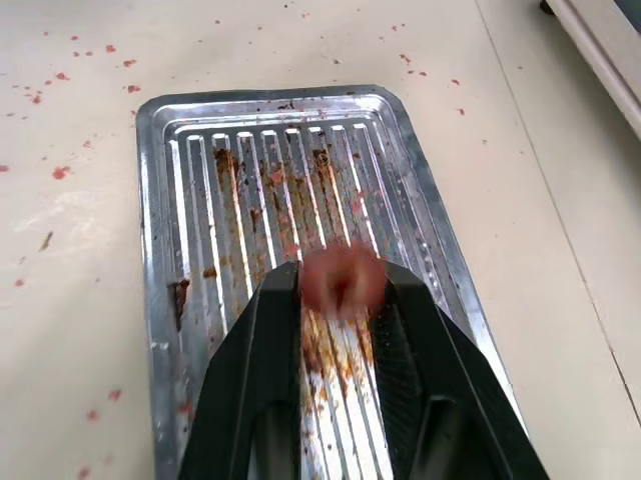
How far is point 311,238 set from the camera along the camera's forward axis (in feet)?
0.623

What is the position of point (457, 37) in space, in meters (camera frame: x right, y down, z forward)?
(0.098, -0.141, 0.271)

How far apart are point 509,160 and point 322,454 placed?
18.7cm

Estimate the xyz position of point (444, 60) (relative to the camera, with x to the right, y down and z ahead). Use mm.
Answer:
(85, -119, 259)

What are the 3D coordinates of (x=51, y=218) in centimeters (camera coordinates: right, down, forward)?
(-11.9, -1.0, 17.9)

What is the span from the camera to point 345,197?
201mm

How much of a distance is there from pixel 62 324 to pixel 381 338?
0.143 m

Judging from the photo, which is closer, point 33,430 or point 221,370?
point 221,370

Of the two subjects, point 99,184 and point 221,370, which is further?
point 99,184

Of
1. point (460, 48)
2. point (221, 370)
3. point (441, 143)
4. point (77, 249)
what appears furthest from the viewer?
point (460, 48)

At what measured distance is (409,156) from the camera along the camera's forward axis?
213 mm

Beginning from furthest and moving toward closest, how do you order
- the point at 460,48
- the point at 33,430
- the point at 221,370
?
the point at 460,48 → the point at 33,430 → the point at 221,370

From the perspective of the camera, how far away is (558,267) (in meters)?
0.205

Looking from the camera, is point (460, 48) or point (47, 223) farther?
point (460, 48)

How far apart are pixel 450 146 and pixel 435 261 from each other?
0.077m

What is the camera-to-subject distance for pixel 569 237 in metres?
0.214

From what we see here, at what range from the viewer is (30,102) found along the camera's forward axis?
0.658 feet

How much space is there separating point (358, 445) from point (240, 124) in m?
0.161

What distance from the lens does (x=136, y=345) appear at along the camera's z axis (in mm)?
164

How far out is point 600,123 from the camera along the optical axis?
0.253m

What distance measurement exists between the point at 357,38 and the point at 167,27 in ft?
0.383

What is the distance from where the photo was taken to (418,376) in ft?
0.205

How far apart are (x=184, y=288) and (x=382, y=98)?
149 millimetres
